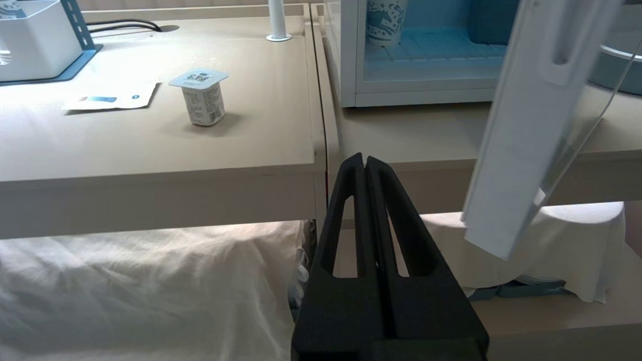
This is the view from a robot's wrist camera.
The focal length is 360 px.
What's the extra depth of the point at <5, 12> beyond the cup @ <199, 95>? 12.5 cm
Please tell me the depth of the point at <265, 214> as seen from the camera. 49.9 cm
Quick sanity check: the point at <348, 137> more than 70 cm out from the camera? no
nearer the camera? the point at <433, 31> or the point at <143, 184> the point at <143, 184>
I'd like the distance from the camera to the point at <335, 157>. 44.1 cm
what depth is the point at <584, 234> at 71.2 cm
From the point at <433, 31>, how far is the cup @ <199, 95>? 43.5 cm
